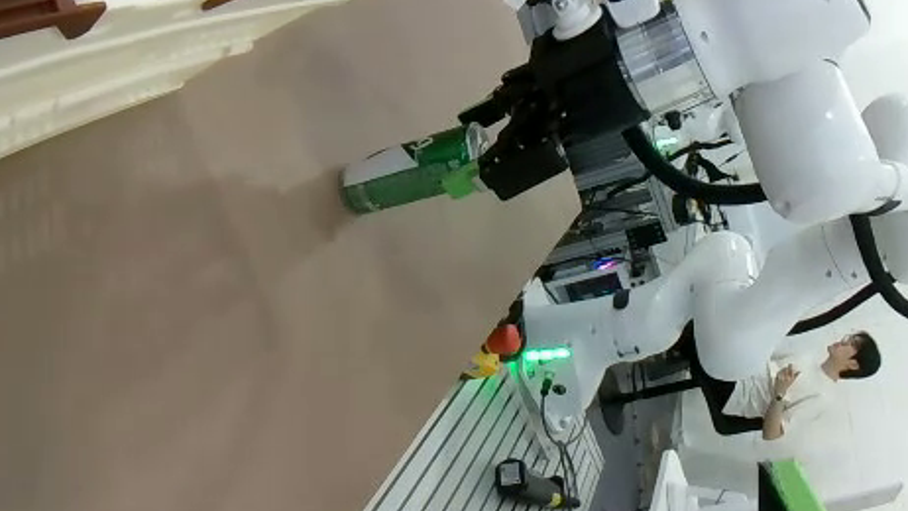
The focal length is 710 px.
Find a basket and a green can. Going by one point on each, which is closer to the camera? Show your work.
Basket: pixel (24, 61), depth ≈ 19.9 cm
Green can: pixel (431, 168), depth ≈ 59.5 cm
Comparison: 19.9 < 59.5
Closer to the camera: basket
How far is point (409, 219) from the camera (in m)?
0.79
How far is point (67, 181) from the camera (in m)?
0.36
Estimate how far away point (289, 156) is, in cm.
59.2
